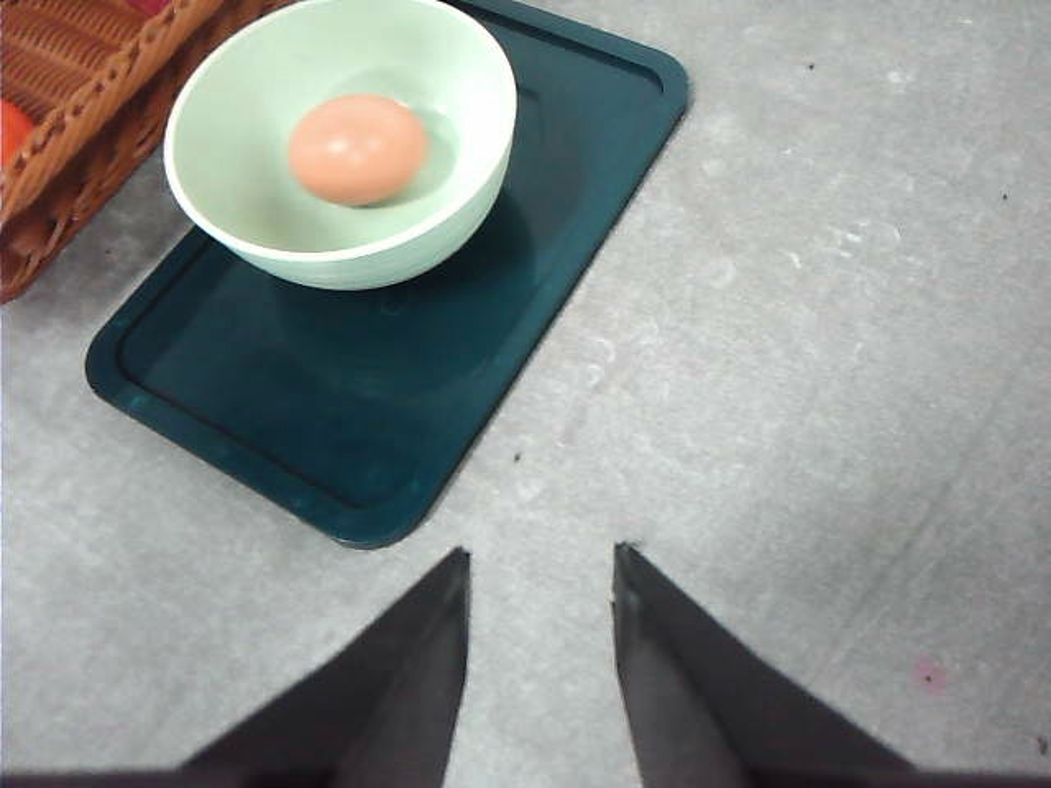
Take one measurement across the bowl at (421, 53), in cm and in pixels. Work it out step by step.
Real size ≈ 13.0 cm
Edges: (165, 145), (509, 145)
Apparent size = 509 - 165 = 344 px
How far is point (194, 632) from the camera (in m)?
0.267
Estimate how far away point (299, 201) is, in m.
0.324
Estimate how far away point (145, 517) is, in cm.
28.6
